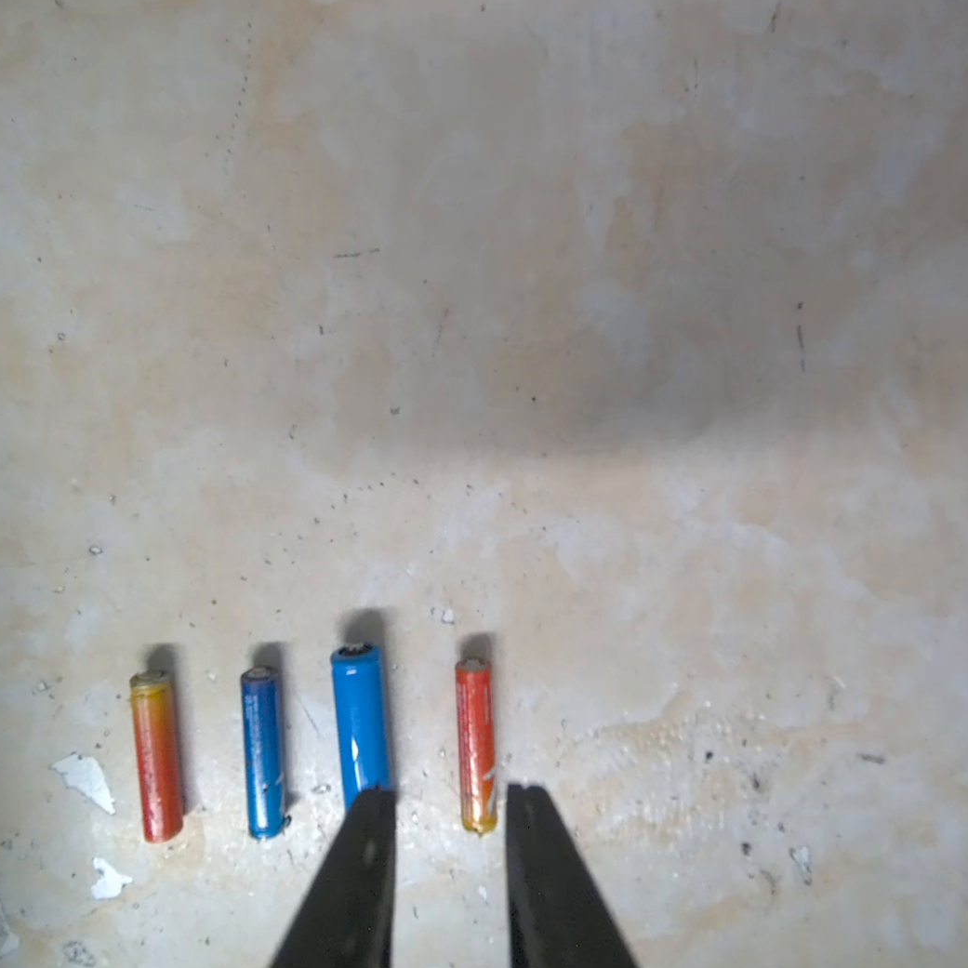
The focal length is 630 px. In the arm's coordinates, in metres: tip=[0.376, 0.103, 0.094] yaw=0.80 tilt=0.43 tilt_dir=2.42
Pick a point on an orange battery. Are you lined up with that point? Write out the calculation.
Orange battery: pixel (478, 744)
Where the gripper would land: (430, 650)
Gap right in the picture: about 0.014 m
Gap up in the picture: about -0.021 m
Picture right, in the arm's axes = (cos(yaw), sin(yaw)) = (cos(0.80), sin(0.80)) = (0.697, 0.717)
Picture up, in the arm's axes = (-sin(yaw), cos(yaw)) = (-0.717, 0.697)
Move = gap right * picture right + gap up * picture up = 0.014 * (0.697, 0.717) + (-0.021) * (-0.717, 0.697) = (0.025, -0.005) m
Target = tip + move = (0.376, 0.103) + (0.025, -0.005) = (0.401, 0.098) m
Distance to move = sqrt(0.025^2 + (-0.005)^2) = 0.025 m
Lined up (within 0.02 m)? 0.025 >= 0.02, so no
